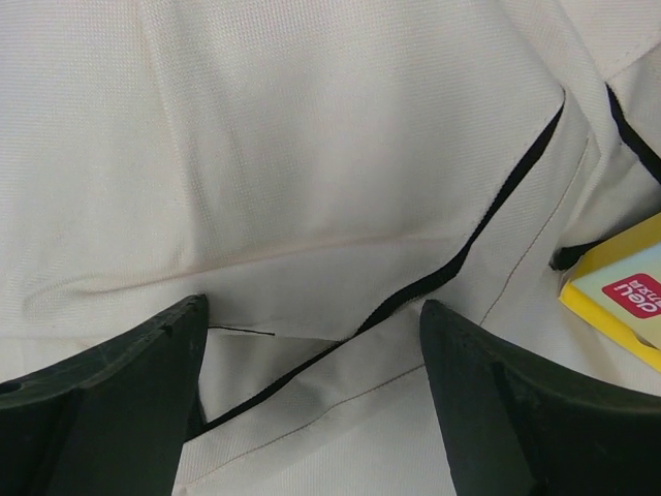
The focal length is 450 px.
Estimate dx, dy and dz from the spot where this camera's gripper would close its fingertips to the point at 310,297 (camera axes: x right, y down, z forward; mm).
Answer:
(-1, -3, 0)

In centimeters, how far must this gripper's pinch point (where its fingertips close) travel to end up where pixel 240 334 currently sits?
3.1

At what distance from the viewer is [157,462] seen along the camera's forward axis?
3.96 inches

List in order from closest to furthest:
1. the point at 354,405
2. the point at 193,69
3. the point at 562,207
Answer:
1. the point at 193,69
2. the point at 562,207
3. the point at 354,405

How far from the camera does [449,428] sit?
0.12 meters

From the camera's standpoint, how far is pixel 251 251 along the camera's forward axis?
0.15 meters

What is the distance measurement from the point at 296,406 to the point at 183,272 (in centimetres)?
6.9

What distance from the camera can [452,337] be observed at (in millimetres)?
112

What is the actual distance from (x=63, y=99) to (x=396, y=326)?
129 mm

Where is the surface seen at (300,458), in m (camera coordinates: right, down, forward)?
(-0.013, 0.088, 0.184)

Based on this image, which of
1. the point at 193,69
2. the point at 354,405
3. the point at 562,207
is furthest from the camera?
the point at 354,405

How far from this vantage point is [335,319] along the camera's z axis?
0.15 meters

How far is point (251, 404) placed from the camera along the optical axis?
17.1cm

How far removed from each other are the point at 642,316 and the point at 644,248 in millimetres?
31

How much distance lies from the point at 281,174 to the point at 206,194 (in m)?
0.02

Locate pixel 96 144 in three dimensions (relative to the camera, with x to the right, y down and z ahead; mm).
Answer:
(-72, -32, 135)

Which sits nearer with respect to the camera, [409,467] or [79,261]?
[79,261]

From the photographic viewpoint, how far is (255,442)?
0.18m

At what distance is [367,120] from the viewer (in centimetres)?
13.1

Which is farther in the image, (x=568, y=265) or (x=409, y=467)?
(x=409, y=467)

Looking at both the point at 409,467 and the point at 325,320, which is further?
the point at 409,467

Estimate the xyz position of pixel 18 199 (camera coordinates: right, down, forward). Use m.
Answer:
(-0.104, -0.016, 0.144)

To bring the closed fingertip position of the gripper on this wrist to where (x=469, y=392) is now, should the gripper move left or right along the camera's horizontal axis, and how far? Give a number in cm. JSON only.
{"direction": "right", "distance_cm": 3.7}

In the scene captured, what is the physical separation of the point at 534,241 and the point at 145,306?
0.433 feet

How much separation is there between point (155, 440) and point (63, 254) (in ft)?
0.27

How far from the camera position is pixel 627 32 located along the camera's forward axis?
129 mm

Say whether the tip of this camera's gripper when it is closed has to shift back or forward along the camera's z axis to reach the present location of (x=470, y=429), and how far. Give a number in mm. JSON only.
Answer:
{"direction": "back", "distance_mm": 50}
